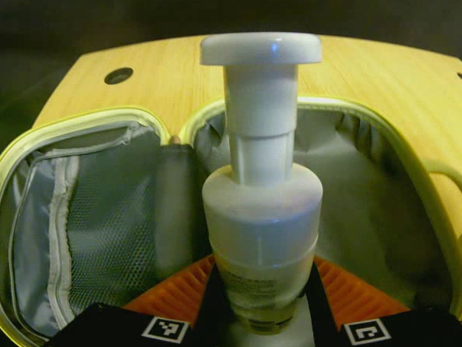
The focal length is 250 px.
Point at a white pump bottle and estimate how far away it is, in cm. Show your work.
Location: (262, 192)
Edge pixels: (204, 183), (320, 182)
Span in the image = √((320 − 204)² + (183 − 182)²) = 116 px
Physical span ≈ 4.5 cm
Depth = focal length × physical span ÷ span in the image = 250 × 4.5 ÷ 116 = 9.7 cm
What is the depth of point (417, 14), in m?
0.452
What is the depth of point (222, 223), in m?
0.087
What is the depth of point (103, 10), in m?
0.316
